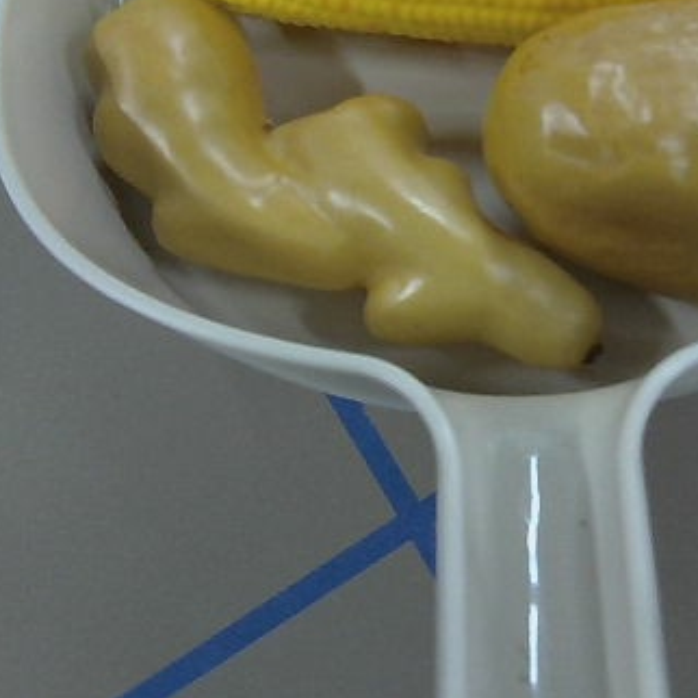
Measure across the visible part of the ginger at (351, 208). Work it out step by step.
Actual size ≈ 11.1 cm
Opposite edges: (94, 80), (600, 333)
Apparent size = √((600 - 94)² + (333 - 80)²) = 566 px
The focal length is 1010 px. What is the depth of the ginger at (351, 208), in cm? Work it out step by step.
Depth = focal length · actual size / apparent size = 1010 · 11.1 / 566 = 19.8 cm
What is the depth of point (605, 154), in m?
0.173
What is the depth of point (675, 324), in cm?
19.4
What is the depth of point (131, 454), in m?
0.393
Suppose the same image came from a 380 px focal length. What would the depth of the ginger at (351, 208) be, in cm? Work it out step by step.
Depth = focal length · actual size / apparent size = 380 · 11.1 / 566 = 7.5 cm
